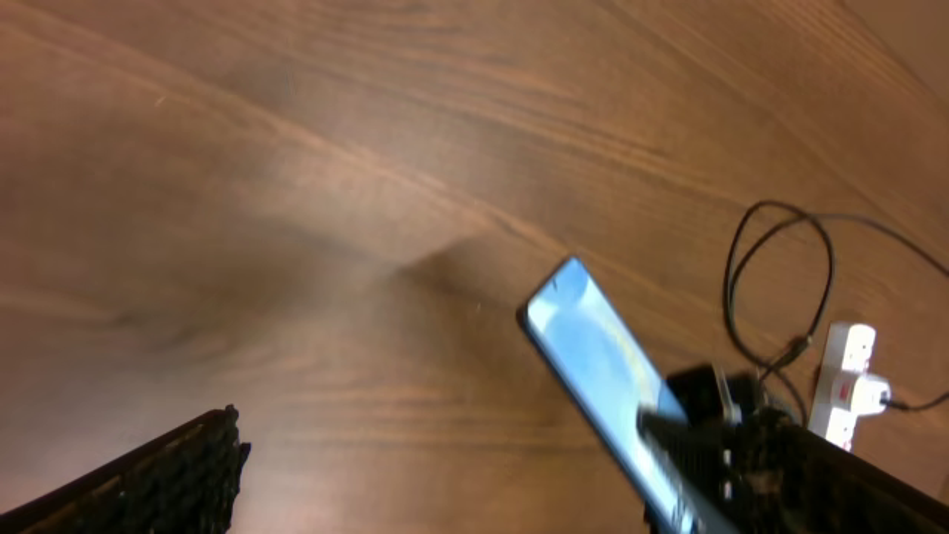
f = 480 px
Along the gripper's pointing direction, the phone at x=571, y=324 lies ahead of the fingertips by 15.3 cm.
To be in line with the phone at x=571, y=324, the fingertips should slide 5.3 cm to the right.
